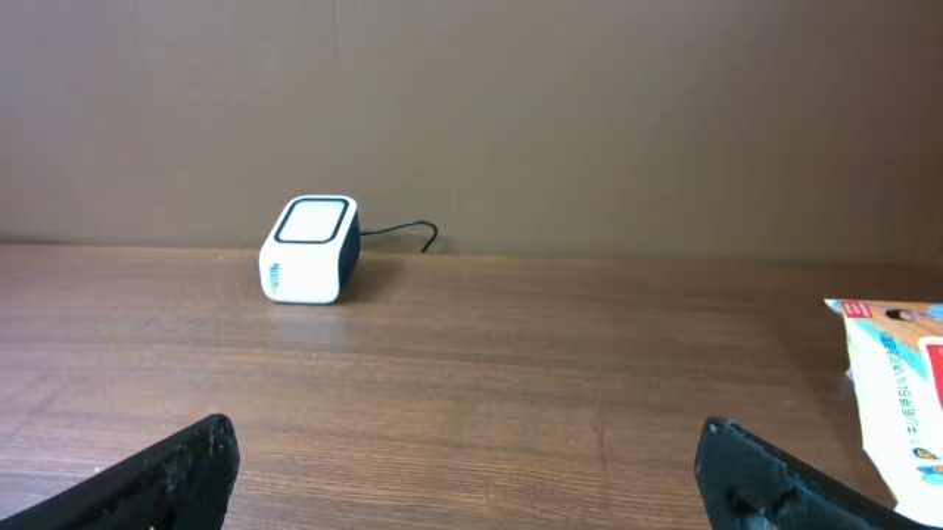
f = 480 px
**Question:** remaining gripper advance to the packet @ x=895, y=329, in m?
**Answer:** 0.239 m

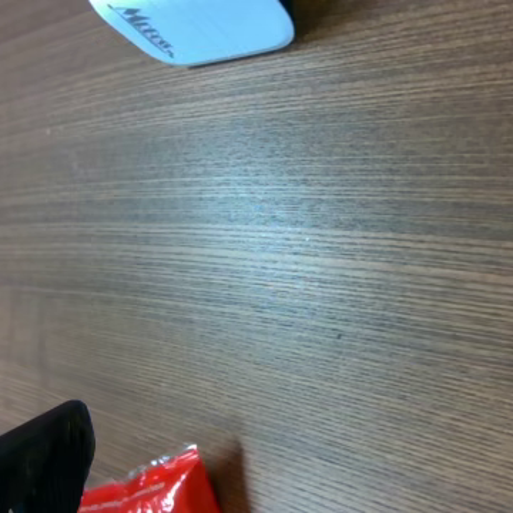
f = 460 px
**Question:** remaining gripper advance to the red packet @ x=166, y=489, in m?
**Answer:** 0.080 m

